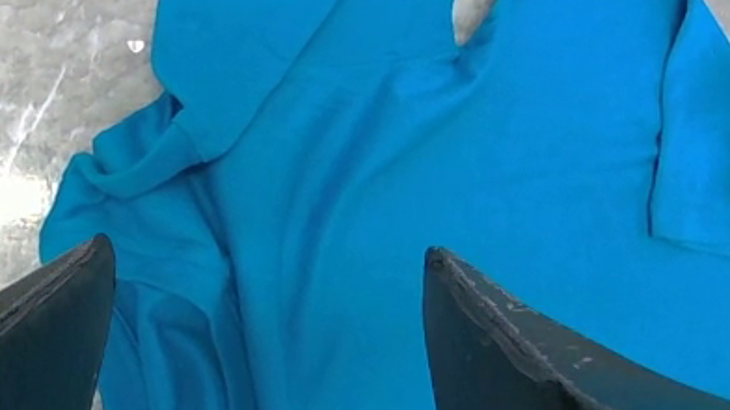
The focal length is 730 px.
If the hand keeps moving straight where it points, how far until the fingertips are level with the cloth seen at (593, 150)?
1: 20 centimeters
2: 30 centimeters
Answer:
1
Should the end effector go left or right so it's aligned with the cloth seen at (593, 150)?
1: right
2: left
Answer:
1
